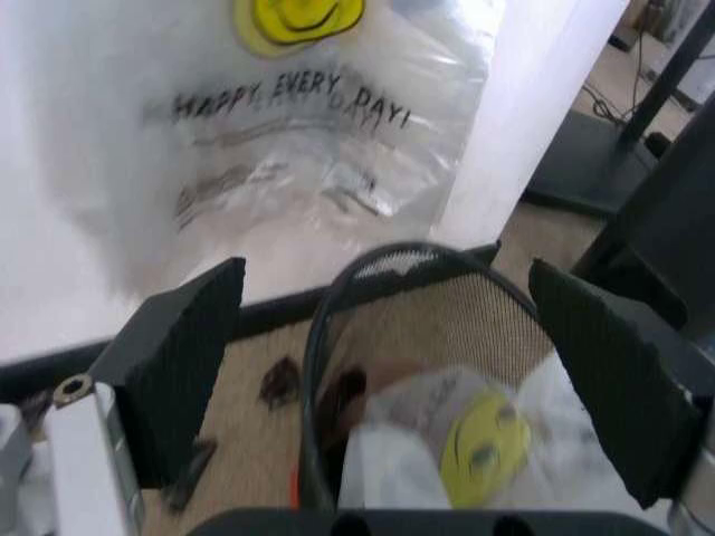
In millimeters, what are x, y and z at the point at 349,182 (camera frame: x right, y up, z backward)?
(-7, 66, -357)

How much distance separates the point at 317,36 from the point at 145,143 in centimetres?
14.3

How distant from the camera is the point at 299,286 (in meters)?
0.517

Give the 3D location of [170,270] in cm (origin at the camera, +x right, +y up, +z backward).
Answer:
(-14.8, 0.1, -28.7)

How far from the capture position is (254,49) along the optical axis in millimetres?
248

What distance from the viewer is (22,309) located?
33.6 cm

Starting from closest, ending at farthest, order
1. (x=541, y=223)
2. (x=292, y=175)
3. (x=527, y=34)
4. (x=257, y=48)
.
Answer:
(x=257, y=48) < (x=292, y=175) < (x=527, y=34) < (x=541, y=223)

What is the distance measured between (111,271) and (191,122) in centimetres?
9.5

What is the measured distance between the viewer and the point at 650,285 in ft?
2.069

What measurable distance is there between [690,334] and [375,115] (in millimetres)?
659

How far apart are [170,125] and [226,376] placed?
311 mm

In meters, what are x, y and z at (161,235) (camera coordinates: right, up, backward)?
(-0.144, 0.020, -0.267)

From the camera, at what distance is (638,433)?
0.083 metres

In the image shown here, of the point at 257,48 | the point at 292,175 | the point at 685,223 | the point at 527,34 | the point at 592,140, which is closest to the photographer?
the point at 257,48

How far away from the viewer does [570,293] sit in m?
0.106

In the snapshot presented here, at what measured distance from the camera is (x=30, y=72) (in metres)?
0.175

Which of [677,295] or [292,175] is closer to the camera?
[292,175]

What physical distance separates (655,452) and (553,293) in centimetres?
4.2

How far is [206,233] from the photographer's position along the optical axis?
0.309 meters

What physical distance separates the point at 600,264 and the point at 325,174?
0.614 metres

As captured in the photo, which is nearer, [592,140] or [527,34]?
[527,34]

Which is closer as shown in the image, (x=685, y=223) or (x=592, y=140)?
(x=685, y=223)

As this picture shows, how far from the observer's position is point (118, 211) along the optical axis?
22.9cm
